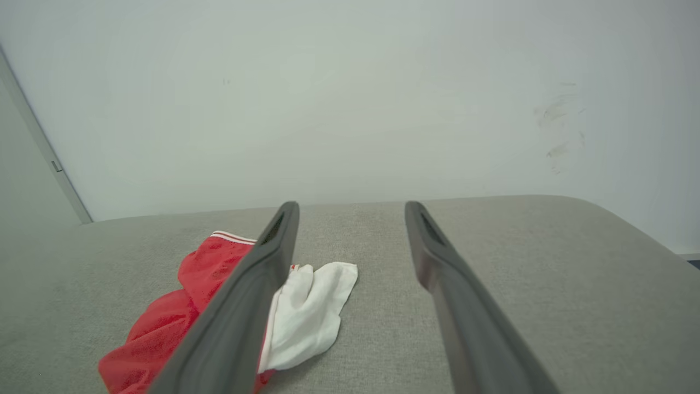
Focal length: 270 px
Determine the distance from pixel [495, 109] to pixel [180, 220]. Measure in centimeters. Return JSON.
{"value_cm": 70.6}
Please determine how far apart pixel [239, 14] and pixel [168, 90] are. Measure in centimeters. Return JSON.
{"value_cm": 27.2}
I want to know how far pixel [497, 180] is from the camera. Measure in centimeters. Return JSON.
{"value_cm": 64.5}
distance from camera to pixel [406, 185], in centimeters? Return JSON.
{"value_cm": 68.3}
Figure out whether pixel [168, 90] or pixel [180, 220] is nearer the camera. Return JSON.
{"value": "pixel [180, 220]"}
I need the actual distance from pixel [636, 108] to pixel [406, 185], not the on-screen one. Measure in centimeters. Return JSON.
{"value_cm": 52.0}
